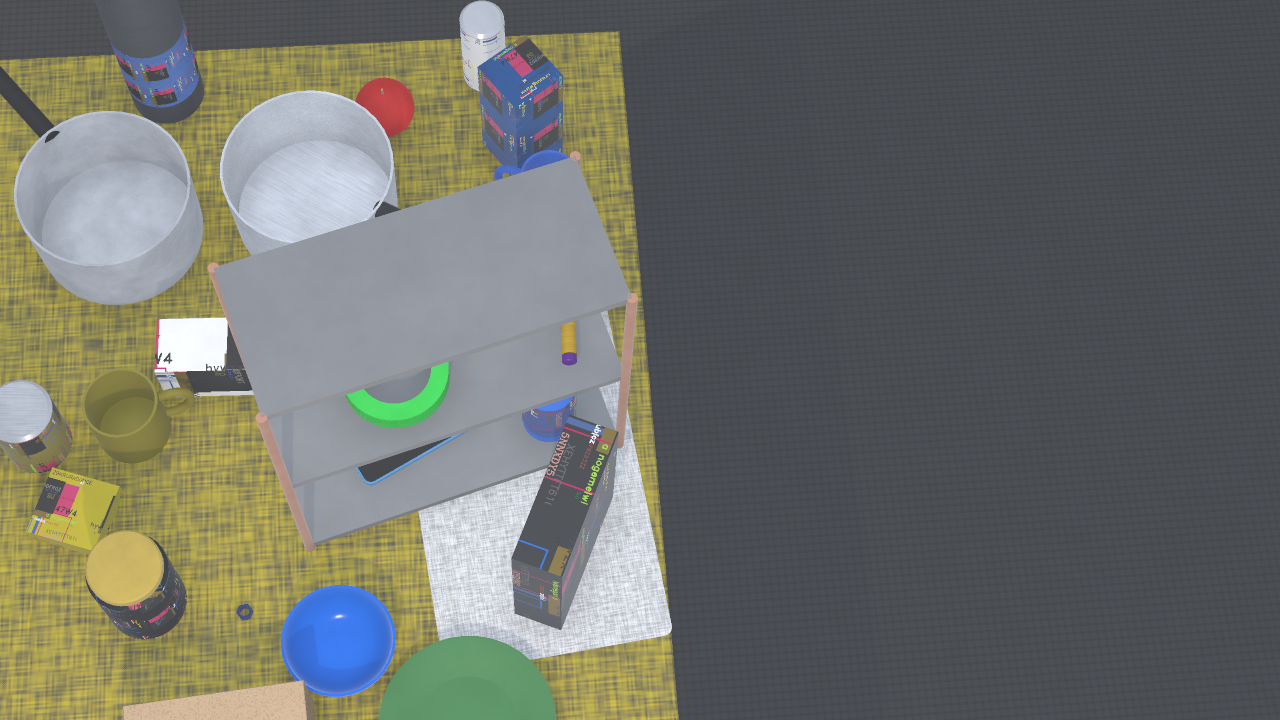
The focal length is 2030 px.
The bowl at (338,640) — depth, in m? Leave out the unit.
2.25
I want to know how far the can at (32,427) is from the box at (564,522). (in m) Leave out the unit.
0.61
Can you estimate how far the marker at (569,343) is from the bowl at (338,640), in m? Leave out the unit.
0.43
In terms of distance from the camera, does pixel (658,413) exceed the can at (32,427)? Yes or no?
yes
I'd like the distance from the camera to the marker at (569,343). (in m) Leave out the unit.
2.15
